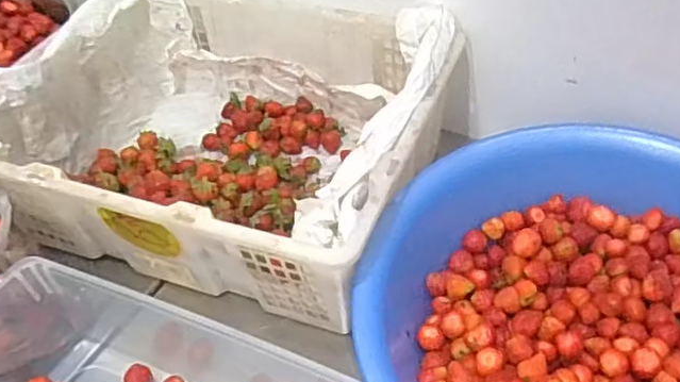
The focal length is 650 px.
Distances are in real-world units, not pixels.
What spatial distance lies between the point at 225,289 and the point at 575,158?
15.90 inches

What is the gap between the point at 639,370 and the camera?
0.549 meters

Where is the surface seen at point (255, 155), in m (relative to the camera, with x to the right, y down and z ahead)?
(-0.106, -0.045, 0.852)

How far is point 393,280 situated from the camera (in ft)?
1.978

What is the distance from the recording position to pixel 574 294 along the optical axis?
2.035 ft

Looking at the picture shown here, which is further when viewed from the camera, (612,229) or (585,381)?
(612,229)

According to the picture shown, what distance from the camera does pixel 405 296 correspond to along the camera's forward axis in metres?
0.619

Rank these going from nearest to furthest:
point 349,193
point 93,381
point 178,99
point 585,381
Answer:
point 585,381 < point 349,193 < point 93,381 < point 178,99

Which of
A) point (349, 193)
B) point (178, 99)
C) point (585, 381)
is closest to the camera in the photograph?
point (585, 381)

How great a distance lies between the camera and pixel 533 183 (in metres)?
0.691

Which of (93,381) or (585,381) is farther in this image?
(93,381)

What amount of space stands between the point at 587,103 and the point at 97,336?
0.633 meters

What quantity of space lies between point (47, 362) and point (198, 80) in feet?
1.498

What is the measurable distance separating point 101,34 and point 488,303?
0.582 meters

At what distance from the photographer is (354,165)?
637mm

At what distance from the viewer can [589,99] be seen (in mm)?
803

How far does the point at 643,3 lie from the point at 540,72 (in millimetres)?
164

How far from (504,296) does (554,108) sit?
13.30 inches

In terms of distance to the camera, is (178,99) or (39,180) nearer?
(39,180)

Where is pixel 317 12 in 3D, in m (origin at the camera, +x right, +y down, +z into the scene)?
(-0.026, -0.218, 0.805)

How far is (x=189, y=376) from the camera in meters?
0.683

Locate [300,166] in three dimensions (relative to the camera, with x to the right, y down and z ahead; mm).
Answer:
(-47, -31, 823)

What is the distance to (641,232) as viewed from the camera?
63.0 centimetres
